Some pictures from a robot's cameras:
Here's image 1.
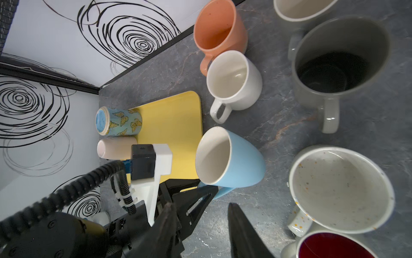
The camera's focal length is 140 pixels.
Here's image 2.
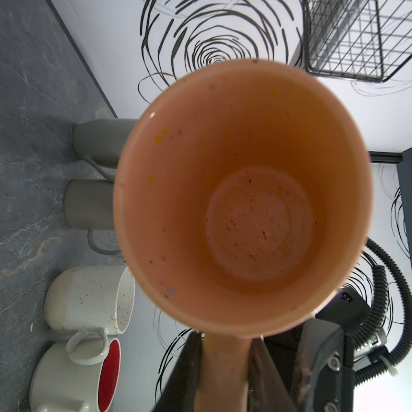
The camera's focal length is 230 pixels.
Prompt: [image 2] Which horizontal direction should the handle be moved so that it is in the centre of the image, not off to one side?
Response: right

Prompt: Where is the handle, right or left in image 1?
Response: right

